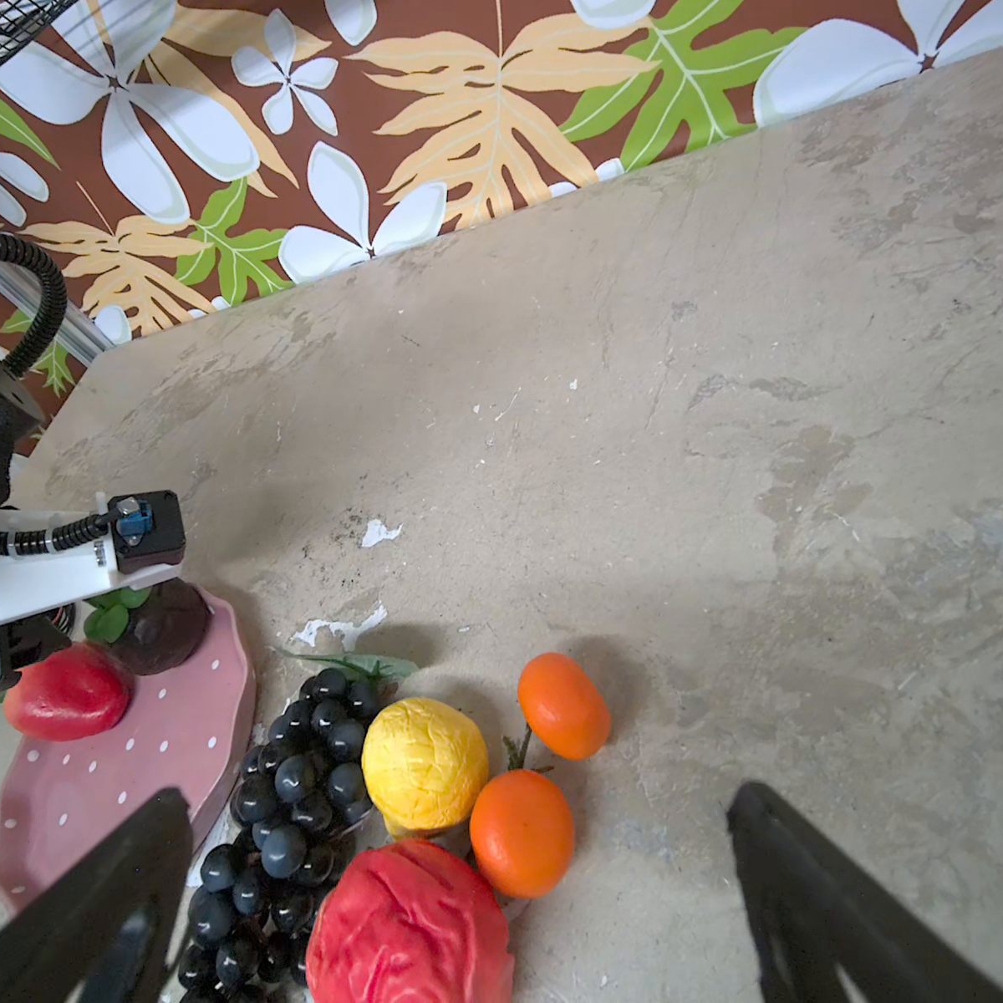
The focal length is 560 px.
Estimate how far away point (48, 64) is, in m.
0.538
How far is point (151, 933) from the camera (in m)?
0.085
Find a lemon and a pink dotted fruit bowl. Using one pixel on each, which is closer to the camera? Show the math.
Lemon: at (425, 757), depth ≈ 23.8 cm
Pink dotted fruit bowl: at (74, 785), depth ≈ 36.6 cm
Comparison: 23.8 < 36.6
Closer: lemon
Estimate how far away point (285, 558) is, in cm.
41.0
